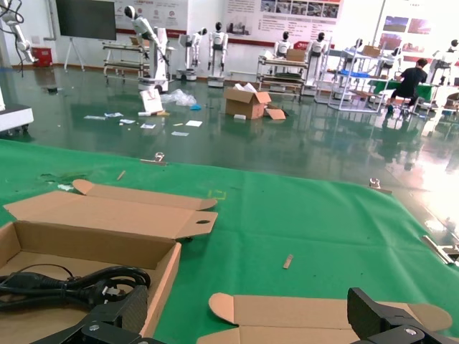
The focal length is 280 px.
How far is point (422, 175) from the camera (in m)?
2.881
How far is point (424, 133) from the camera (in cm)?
421.0
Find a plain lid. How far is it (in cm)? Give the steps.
Position in the image: (61, 208)
Edge pixels: (14, 202), (211, 226)
Size in pixels = √((211 - 14)² + (226 - 202)²) = 198 px
True size ≈ 31.9 cm
Depth = focal length × true size / size in pixels = 280 × 31.9 / 198 = 45.1 cm
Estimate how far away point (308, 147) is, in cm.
343.4
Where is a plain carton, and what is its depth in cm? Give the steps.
Position in the image: (244, 103)
Edge pixels: (225, 102), (264, 106)
Size in pixels = √((264 - 225)² + (106 - 102)²) = 39 px
True size ≈ 58.9 cm
Depth = focal length × true size / size in pixels = 280 × 58.9 / 39 = 422.9 cm
